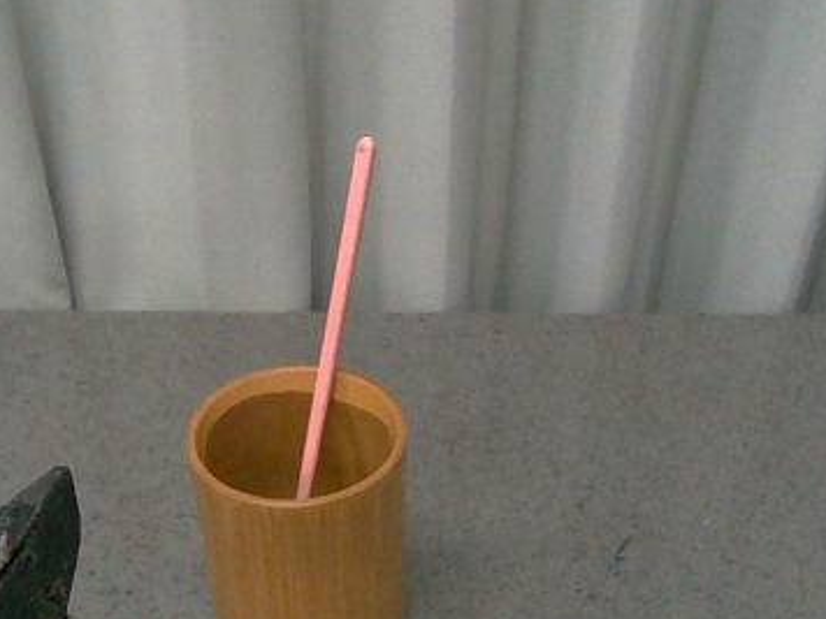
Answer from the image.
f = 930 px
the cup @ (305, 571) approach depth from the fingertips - 6.2in
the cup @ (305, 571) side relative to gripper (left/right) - left
